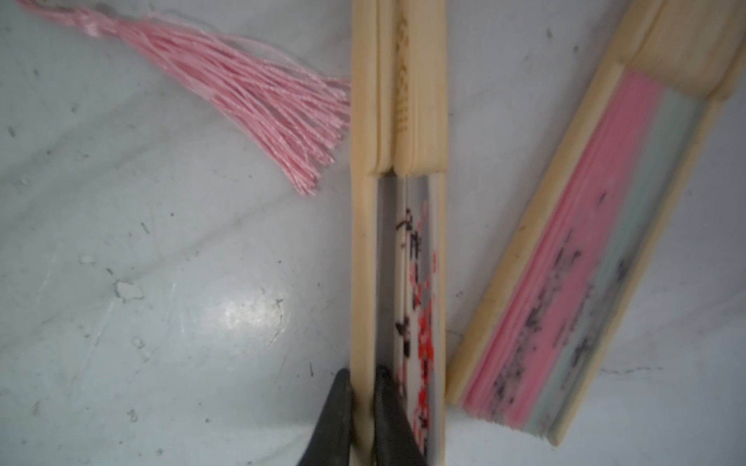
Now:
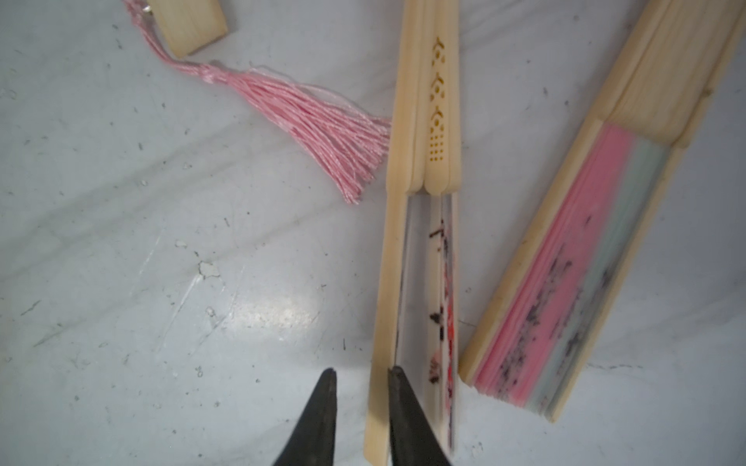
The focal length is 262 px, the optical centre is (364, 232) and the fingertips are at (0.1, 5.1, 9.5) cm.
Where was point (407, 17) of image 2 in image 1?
out of view
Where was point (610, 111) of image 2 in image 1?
[634, 52]
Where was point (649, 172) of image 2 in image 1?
[678, 133]
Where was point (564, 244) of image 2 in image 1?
[572, 230]
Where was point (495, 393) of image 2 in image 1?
[488, 415]
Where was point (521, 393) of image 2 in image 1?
[518, 413]
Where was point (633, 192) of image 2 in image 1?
[657, 160]
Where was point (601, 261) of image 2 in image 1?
[616, 249]
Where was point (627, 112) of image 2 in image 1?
[655, 53]
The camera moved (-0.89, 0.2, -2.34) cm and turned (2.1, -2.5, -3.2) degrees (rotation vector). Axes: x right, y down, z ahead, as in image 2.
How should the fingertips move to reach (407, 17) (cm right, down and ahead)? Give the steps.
Same point in image 1: out of view, so can't triangulate
Depth by eye ~ 8.9 cm
Right of the camera ~ 1.5 cm
Down from the camera ~ -6.9 cm
Offset = (right, down, depth) - fingertips = (1.5, -6.9, 8.9) - (0.1, 5.1, 9.5) = (1.4, -12.0, -0.6) cm
Would closing now pinch that exact spot? no
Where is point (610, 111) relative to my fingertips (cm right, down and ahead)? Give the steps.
Same point in image 1: (634, 52)
Lens distortion: small
Without the rotation = (634, 52) rotated by (-2.1, 2.5, 3.2) degrees = (662, 73)
Disparity in x = 662 - 610 = 52 px
Pixels from centre = 662 - 364 = 298 px
Depth = (focal length * move right - pixels from centre * move ahead) / disparity = (262 * (-0.89) - 298 * (-2.34)) / 52 = (-233.18 - (-697.32)) / 52 = 464.14 / 52 = 8.9 cm
Right of the camera ~ 8.4 cm
Down from the camera ~ -3.9 cm
Offset = (right, down, depth) - fingertips = (8.4, -3.9, 8.9) - (0.1, 5.1, 9.5) = (8.3, -9.0, -0.6) cm
Would closing now pinch that exact spot? no
